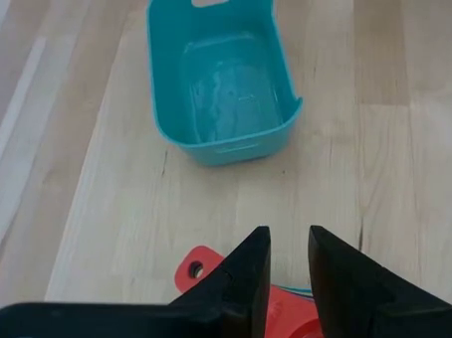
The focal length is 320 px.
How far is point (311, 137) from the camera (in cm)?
27.7
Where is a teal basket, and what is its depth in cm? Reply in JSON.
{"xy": [227, 103], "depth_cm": 29.3}
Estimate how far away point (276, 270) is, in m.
0.242
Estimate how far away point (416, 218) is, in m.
0.248
